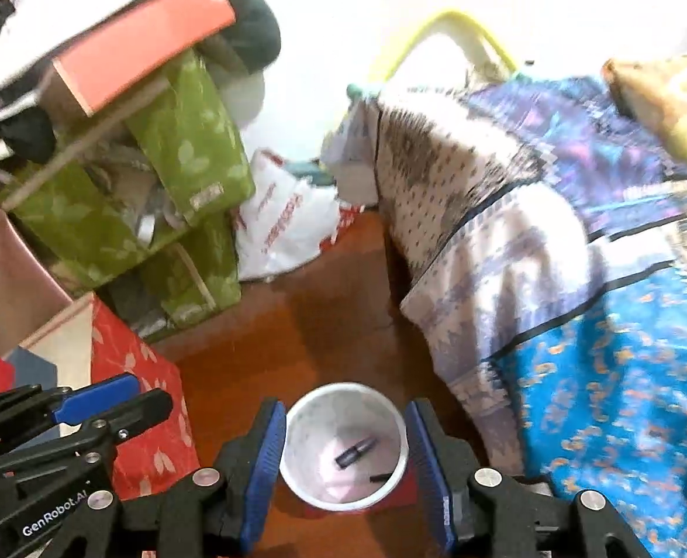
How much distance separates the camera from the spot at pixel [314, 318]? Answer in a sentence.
From the viewpoint of this photo, the spot at pixel [314, 318] is 0.827 meters away.

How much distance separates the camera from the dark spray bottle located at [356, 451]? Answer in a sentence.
From the viewpoint of this photo, the dark spray bottle located at [356, 451] is 0.582 meters away.

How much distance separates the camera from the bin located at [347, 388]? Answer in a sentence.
From the viewpoint of this photo, the bin located at [347, 388] is 0.501 meters away.

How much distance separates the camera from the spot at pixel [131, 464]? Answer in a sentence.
From the viewpoint of this photo, the spot at pixel [131, 464] is 0.422 meters away.

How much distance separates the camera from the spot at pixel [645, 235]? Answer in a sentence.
From the viewpoint of this photo, the spot at pixel [645, 235] is 0.249 meters away.

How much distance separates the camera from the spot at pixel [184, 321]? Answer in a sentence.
From the viewpoint of this photo, the spot at pixel [184, 321] is 0.857 meters away.

